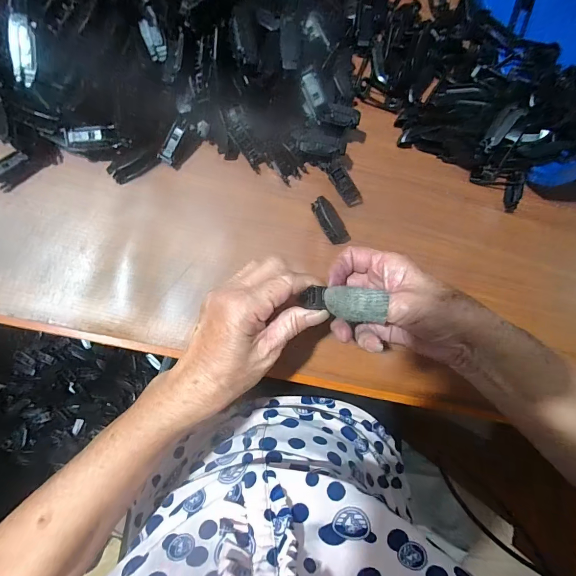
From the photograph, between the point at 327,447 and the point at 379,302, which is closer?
the point at 379,302

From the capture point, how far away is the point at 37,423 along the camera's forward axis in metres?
0.777

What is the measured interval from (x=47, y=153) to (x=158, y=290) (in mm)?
168

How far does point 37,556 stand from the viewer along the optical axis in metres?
0.218

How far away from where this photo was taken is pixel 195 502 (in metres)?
0.301

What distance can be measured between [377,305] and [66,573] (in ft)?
0.945

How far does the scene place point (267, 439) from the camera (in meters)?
0.362

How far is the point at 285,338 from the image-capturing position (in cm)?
24.7

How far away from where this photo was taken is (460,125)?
0.361m

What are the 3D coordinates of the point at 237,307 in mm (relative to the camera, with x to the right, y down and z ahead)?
(-34, 13, 227)

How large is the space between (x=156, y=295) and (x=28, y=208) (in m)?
0.149

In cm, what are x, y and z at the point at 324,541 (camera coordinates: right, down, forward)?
(2.8, 19.4, 25.8)

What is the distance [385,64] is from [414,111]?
0.059 metres

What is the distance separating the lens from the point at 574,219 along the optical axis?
39.8cm

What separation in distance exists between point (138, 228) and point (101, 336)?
111 mm

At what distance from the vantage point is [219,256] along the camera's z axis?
1.127 feet

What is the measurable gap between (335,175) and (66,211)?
0.884 ft

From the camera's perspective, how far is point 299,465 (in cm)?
32.8

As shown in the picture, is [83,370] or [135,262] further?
[83,370]

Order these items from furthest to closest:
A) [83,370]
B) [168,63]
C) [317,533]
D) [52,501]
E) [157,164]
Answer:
[83,370] > [157,164] > [168,63] > [317,533] > [52,501]

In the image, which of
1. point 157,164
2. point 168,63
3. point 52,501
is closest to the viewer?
point 52,501

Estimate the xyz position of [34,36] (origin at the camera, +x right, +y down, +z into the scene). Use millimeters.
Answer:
(-213, -211, 284)

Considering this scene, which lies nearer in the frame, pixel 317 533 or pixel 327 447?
pixel 317 533
